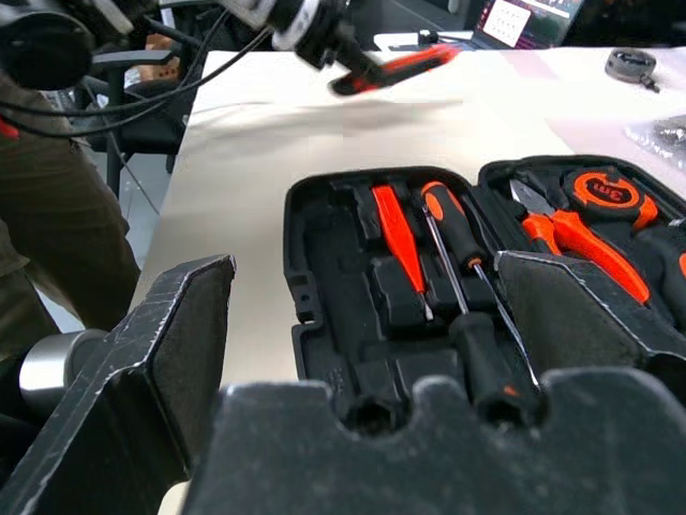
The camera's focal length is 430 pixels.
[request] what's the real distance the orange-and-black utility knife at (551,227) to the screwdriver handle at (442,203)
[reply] 7.3 cm
